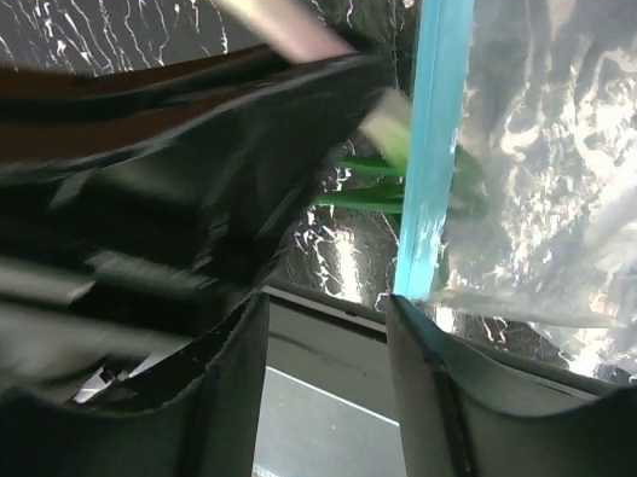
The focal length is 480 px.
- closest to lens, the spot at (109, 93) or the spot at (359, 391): the spot at (109, 93)
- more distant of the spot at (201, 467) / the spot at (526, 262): the spot at (526, 262)
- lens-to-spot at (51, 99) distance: 0.12 metres
